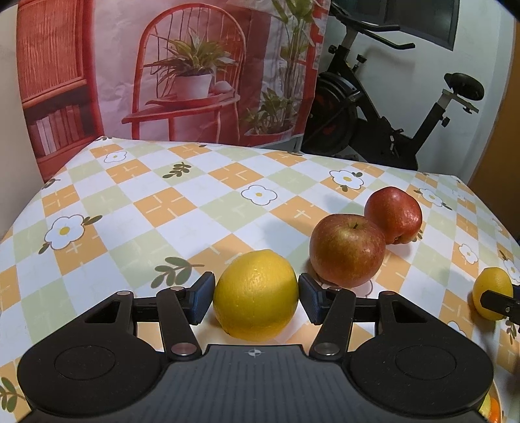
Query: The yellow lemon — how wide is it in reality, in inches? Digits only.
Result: 1.9
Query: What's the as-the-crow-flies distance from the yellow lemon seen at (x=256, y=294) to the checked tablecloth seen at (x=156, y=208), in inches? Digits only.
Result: 7.2
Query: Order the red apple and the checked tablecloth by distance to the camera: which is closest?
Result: red apple
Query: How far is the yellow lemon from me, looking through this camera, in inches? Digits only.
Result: 4.9
